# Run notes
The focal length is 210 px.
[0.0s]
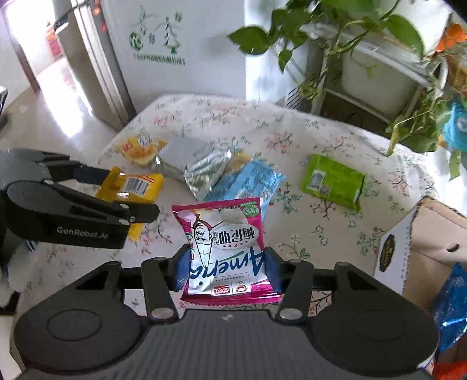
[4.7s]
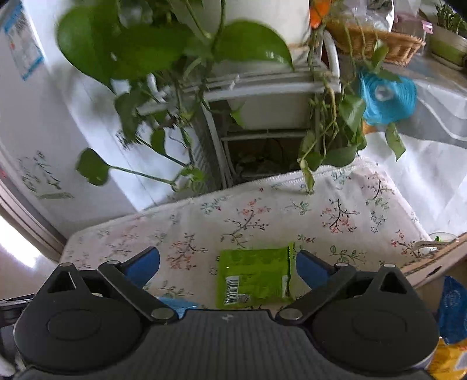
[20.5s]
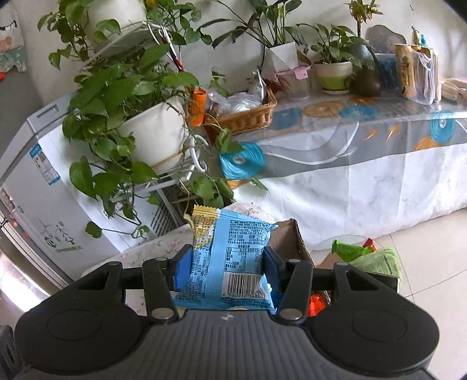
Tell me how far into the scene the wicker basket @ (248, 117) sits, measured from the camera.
~49.1 cm

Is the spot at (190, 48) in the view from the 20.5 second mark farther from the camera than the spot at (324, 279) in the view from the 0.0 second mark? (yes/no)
Yes

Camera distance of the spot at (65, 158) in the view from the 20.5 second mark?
~41.7 cm

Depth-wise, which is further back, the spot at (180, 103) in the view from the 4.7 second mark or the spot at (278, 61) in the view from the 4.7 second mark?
The spot at (180, 103) in the view from the 4.7 second mark

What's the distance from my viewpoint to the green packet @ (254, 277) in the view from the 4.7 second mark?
~20.6 cm

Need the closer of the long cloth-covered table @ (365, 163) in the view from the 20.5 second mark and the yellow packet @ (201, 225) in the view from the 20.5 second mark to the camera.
The yellow packet

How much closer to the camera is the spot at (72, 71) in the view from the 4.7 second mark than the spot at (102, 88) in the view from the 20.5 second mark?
14.2 cm

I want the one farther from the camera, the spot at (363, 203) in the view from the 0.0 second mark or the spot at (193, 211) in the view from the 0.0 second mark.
The spot at (363, 203) in the view from the 0.0 second mark

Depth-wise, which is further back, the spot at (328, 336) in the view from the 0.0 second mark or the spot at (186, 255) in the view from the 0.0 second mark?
The spot at (186, 255) in the view from the 0.0 second mark

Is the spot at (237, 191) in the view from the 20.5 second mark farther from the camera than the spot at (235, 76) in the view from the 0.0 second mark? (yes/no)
Yes

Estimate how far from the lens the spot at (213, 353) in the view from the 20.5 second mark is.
~4.1 cm

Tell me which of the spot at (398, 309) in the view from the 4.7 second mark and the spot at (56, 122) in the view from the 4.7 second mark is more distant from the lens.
The spot at (56, 122) in the view from the 4.7 second mark

